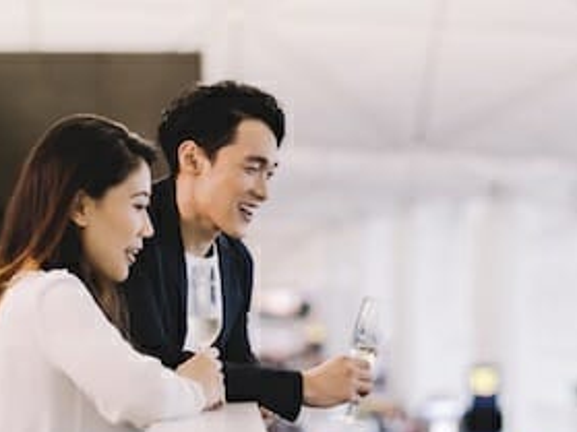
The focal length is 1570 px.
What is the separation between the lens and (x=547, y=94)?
2736 cm

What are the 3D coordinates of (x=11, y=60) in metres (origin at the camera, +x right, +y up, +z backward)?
(-3.58, 2.00, -20.24)

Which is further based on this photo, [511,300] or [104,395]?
[511,300]

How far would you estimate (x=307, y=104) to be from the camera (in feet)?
91.4

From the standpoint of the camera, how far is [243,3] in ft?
81.6

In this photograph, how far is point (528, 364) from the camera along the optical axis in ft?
175

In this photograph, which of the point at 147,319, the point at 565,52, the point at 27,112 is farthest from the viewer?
the point at 565,52

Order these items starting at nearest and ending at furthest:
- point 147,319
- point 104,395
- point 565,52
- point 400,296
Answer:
point 104,395, point 147,319, point 565,52, point 400,296

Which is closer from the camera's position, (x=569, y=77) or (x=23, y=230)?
(x=23, y=230)

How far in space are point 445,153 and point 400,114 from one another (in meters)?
2.83

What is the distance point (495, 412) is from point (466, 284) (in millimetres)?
29949

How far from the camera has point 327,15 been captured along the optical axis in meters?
25.4

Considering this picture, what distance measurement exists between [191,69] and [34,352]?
16193 millimetres

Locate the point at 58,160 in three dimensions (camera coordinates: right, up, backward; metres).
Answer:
(-0.56, 0.14, -3.81)

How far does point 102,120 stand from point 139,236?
0.31 metres

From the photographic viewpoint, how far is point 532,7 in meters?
25.0

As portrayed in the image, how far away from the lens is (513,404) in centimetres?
5146

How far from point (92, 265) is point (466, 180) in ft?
150

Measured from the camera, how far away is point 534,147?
29638 millimetres

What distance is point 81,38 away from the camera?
25.0 m

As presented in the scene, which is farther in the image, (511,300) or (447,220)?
(447,220)

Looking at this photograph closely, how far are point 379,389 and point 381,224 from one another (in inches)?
326

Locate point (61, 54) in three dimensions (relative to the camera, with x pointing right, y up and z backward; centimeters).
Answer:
(-291, 206, -2005)
